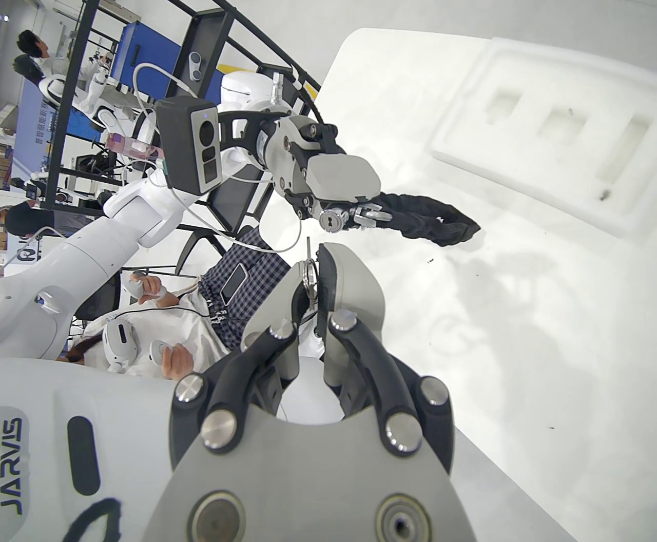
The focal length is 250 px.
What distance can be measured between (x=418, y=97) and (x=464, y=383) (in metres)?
0.545

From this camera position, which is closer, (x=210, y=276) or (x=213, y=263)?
(x=210, y=276)

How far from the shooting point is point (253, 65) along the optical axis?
1.823m

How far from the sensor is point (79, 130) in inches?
119.03

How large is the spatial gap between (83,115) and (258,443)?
456.6 centimetres

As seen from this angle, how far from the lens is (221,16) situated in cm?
76.0

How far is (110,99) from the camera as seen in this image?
101.23 inches

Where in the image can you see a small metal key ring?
(308, 274)

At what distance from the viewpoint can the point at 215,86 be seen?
6.071ft

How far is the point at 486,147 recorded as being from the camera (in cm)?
37.7

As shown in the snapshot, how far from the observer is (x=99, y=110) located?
8.509 feet

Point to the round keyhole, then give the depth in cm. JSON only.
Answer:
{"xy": [329, 220], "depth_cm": 17.8}

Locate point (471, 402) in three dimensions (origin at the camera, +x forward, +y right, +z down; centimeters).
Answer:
(39.7, 25.4, 24.2)

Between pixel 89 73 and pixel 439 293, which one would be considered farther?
pixel 89 73

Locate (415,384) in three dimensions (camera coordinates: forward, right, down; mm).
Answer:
(72, 28, 37)

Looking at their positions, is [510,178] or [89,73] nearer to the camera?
[510,178]

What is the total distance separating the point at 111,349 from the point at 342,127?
0.867 meters

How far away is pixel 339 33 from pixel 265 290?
5.097 ft

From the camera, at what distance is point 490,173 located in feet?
1.213
